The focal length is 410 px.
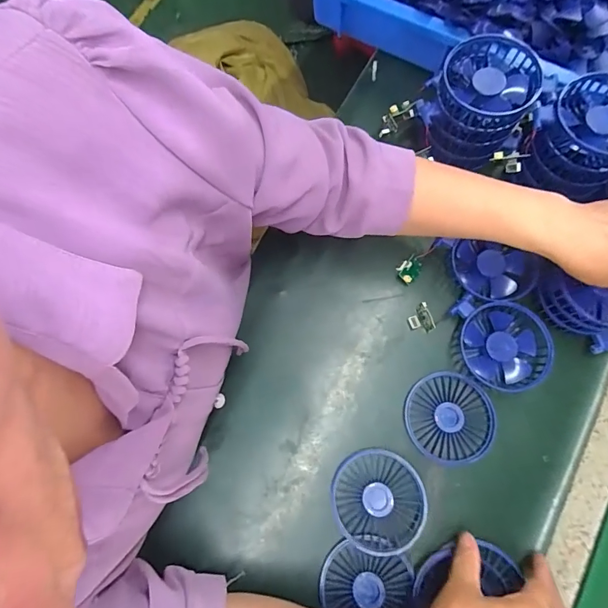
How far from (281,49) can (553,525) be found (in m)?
1.288

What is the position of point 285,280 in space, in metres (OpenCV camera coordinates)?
(-0.022, -0.028, 0.464)

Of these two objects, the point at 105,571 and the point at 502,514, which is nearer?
the point at 105,571

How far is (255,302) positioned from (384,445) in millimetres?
201

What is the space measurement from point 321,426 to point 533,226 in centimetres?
27.4

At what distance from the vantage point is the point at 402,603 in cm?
38.6

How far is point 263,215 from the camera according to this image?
331 mm

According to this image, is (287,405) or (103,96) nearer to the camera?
(103,96)

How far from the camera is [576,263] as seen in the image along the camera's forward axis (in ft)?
1.112

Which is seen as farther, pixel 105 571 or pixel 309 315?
pixel 309 315

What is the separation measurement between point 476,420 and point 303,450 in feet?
0.588

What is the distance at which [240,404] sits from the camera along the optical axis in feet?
1.439

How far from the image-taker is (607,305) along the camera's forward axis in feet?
1.282

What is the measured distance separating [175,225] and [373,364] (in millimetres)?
274

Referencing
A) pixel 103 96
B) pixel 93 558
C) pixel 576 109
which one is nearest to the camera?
pixel 103 96

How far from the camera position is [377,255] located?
46.5 centimetres

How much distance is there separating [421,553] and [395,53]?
575 mm

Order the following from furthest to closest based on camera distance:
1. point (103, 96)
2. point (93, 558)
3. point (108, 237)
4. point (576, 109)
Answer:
1. point (576, 109)
2. point (93, 558)
3. point (108, 237)
4. point (103, 96)

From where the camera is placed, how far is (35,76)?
16.5cm

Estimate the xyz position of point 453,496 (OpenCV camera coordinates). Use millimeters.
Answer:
(147, 189, 415)

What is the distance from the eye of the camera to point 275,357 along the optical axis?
0.448 metres

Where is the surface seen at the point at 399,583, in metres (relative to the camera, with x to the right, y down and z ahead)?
(0.087, 0.257, 0.392)

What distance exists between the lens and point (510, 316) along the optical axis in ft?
1.430
